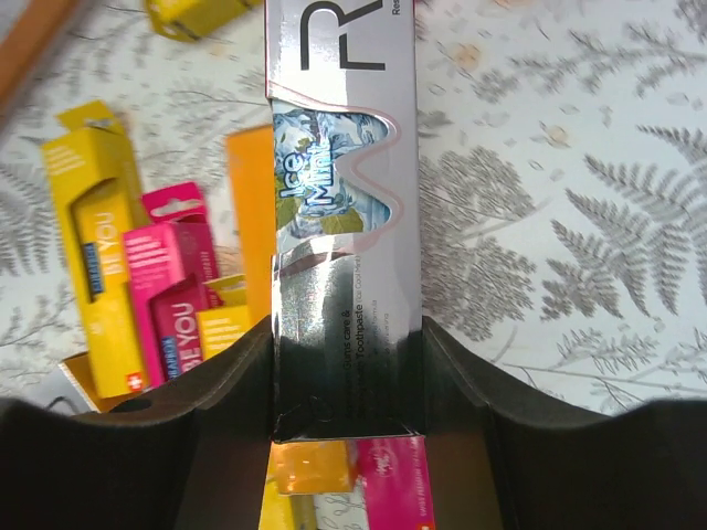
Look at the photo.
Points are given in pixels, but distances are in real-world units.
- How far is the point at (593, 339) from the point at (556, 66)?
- 147 mm.
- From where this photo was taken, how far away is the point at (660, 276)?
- 223 mm.
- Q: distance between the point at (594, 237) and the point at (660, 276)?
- 38 mm.
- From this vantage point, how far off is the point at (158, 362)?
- 246 mm.
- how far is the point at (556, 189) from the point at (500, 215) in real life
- 32 mm.
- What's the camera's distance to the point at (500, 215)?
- 238 mm.
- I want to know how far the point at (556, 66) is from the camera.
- 229 mm.
